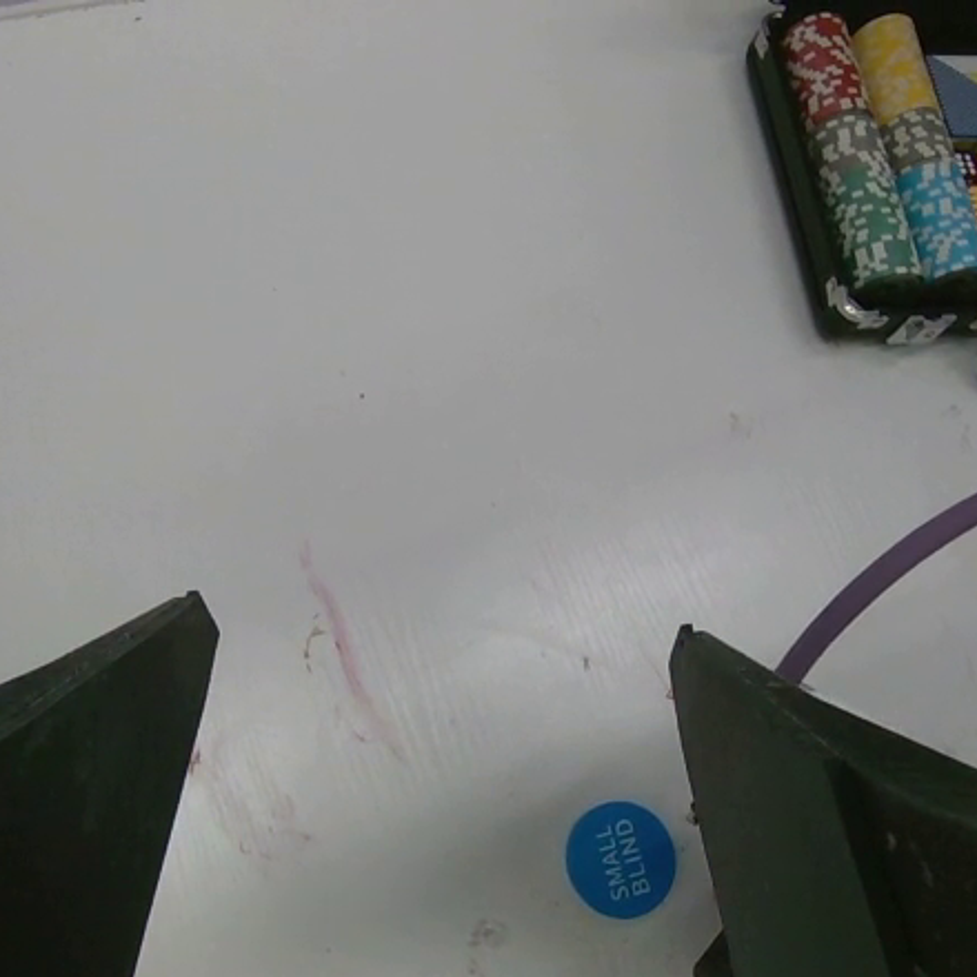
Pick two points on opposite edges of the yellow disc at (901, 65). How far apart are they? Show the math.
Actual size ≈ 3.4 cm
Edge pixels: (864, 77), (923, 58)
Apparent size = √((923 − 864)² + (77 − 58)²) = 62 px
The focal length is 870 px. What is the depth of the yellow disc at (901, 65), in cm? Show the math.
Depth = focal length × actual size / apparent size = 870 × 3.4 / 62 = 47.7 cm
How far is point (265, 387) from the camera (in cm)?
43.5
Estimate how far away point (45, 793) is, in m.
0.094
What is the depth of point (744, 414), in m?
0.469
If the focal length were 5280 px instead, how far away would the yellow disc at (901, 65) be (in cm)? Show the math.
Depth = focal length × actual size / apparent size = 5280 × 3.4 / 62 = 289.5 cm
